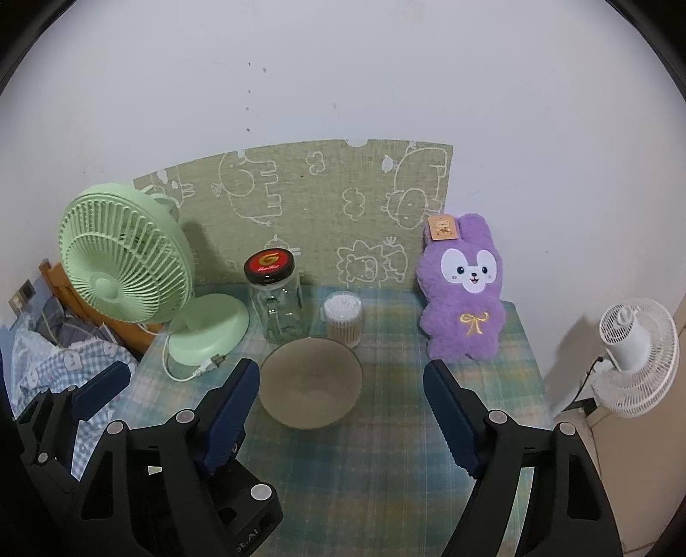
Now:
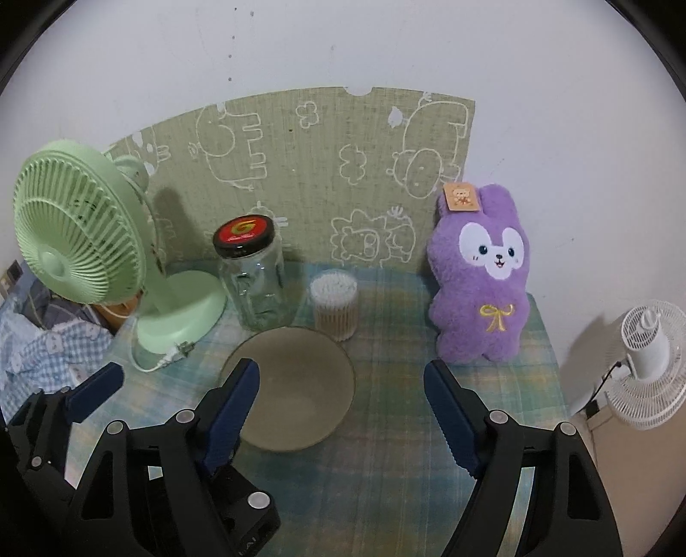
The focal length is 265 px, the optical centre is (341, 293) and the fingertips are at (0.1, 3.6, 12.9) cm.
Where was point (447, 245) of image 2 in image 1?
[431, 268]
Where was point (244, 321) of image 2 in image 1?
[270, 335]
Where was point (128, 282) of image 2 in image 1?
[174, 304]
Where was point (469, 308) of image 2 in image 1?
[451, 317]
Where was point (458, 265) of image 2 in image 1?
[441, 283]
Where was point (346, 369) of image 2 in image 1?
[356, 369]
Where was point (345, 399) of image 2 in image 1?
[355, 391]
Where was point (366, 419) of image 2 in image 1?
[373, 409]
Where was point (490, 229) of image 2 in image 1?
[466, 252]
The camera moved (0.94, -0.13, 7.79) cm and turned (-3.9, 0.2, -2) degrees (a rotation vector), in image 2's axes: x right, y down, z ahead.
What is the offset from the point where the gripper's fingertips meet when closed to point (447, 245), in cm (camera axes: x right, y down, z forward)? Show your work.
Same point in image 1: (431, 268)
Lens distortion: too large to triangulate
Depth by eye ≈ 27.8 cm
Right of the camera ≈ 11.9 cm
Down from the camera ≈ -5.4 cm
From the fingertips = (right, down, depth) − fingertips = (11.9, -5.4, 27.8) − (0.1, 3.6, 12.9) = (11.8, -9.0, 14.9) cm
If I closed now, would that point be between the fingertips? no
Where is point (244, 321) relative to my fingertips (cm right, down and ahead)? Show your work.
Same point in image 1: (270, 335)
Lens distortion: too large to triangulate
Depth by eye ≈ 32.7 cm
Right of the camera ≈ -12.6 cm
Down from the camera ≈ 3.5 cm
From the fingertips = (right, down, depth) − fingertips = (-12.6, 3.5, 32.7) − (0.1, 3.6, 12.9) = (-12.7, -0.1, 19.8) cm
If I closed now, would that point be between the fingertips? no
